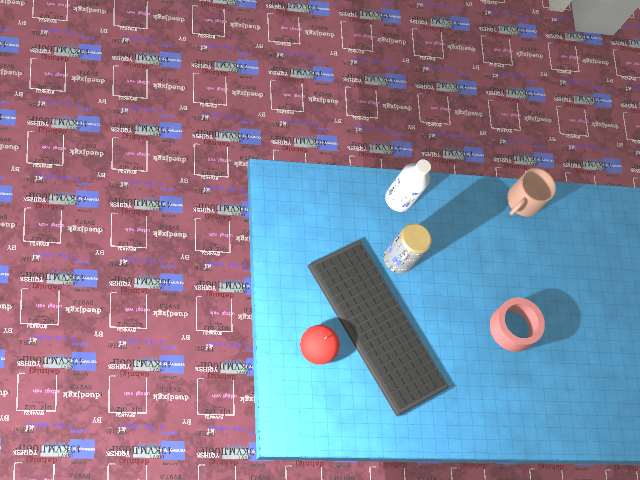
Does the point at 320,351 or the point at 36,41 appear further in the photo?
the point at 36,41

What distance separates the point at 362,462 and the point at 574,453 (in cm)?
85.7

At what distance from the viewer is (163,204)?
356.9cm

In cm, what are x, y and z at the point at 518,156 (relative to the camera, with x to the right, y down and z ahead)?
(59.9, -25.2, 394.1)

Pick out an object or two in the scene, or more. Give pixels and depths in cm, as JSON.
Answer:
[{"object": "keyboard", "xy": [378, 327], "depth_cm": 267.1}, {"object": "mug", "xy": [531, 192], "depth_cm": 291.4}]

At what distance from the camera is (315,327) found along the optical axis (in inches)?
101.82

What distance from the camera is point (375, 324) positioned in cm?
267.2

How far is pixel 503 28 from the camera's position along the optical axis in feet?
13.49

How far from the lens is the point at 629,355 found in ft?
9.26

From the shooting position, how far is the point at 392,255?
270.4 cm

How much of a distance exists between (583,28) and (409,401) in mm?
1952

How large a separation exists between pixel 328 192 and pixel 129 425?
3.031 feet

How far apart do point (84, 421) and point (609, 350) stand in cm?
132.0

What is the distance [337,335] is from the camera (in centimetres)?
260.0

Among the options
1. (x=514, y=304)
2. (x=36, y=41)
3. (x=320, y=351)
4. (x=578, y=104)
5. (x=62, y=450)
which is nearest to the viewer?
(x=320, y=351)

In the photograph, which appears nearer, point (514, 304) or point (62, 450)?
point (514, 304)

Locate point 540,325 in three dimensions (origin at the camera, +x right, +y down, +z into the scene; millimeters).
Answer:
(462, 179, 2738)

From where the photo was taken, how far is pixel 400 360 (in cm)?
265.9
